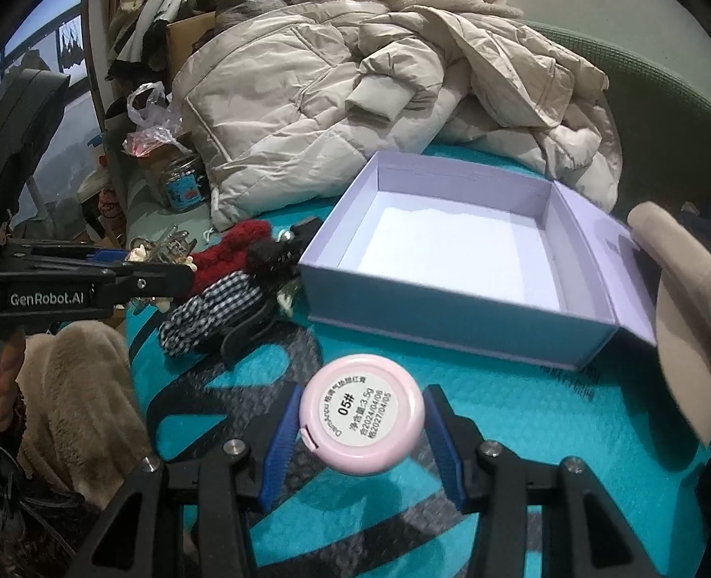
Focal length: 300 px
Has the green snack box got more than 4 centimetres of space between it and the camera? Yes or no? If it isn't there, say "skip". skip
Find the open lavender cardboard box and give the pixel. If it isn't there, say "skip". <460, 320>
Estimate the camera's range to the spot at pixel <353, 259>. (Unit: centimetres) 27.9
Looking at this photo, what's the depth of the black-and-white checked scrunchie? (Unit: centimetres)
If it isn't there, say "skip". 20.6
Checking: how far is the spot at pixel <130, 435> from my camera right now? (Unit: centimetres) 17.6
is there a beige puffer jacket here
Yes or no? yes
